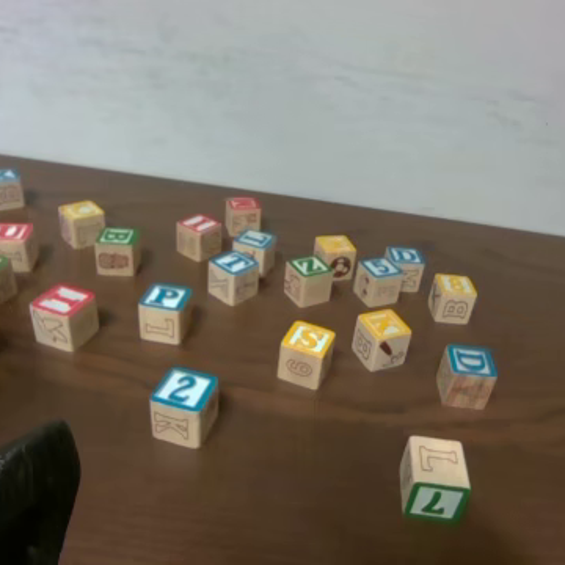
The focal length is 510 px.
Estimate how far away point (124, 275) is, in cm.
42.7
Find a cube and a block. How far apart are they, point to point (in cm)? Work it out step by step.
Cube: pixel (433, 463), depth ~ 26.7 cm
Block: pixel (185, 394), depth ~ 28.4 cm
Offset in the image plane ~ 13.9 cm
Depth offset = 28.4 - 26.7 = 1.7 cm
Total distance = sqrt(offset in the image plane**2 + depth offset**2) = sqrt(13.9**2 + 1.7**2) = 14.0 cm
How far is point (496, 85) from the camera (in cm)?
54.7
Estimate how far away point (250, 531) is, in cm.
25.4
